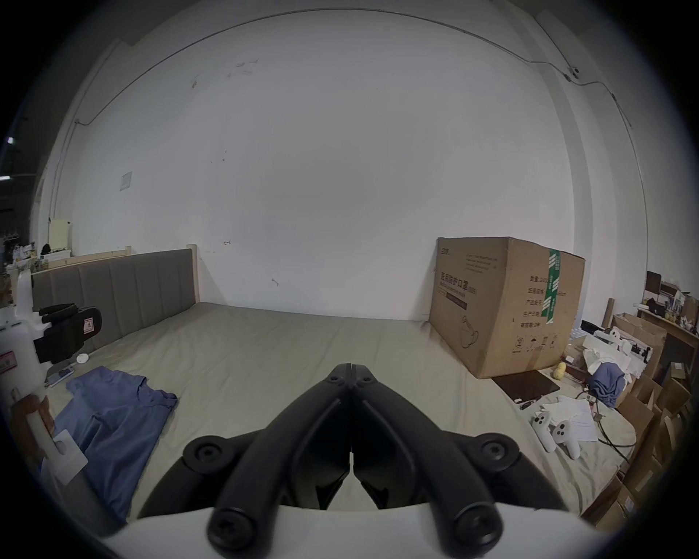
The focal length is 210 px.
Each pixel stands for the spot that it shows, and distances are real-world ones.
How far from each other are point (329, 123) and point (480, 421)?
149.9 cm

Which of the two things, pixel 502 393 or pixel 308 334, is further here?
pixel 308 334

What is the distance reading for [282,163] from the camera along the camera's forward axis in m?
1.041

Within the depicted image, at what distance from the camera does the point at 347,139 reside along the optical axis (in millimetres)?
1010

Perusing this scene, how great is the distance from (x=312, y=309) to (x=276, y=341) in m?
0.413

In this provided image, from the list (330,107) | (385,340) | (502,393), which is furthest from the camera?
(330,107)

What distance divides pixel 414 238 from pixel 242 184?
1.069 metres

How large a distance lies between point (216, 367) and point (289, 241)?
2.523 feet

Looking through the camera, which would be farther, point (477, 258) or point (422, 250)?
point (422, 250)

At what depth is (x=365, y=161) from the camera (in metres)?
1.034

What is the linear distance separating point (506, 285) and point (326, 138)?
115.0 centimetres

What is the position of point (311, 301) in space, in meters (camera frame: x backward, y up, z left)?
(-1.179, -0.125, 0.215)

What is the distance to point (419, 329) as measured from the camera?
103.7 centimetres

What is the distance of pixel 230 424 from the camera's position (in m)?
0.350

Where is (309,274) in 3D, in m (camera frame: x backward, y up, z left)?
(-1.154, 0.030, 0.220)

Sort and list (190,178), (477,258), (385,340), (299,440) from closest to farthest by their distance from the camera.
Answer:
(299,440), (477,258), (385,340), (190,178)

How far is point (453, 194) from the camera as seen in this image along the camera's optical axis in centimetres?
104.8

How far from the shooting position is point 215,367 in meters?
0.549

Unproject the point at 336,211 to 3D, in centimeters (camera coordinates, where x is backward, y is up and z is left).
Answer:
(-109.1, 37.3, 6.6)

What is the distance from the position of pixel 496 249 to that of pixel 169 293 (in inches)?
60.72

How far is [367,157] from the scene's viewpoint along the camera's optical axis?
102.9cm

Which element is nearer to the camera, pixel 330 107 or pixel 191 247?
pixel 330 107

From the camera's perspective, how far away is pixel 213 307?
110.0 centimetres
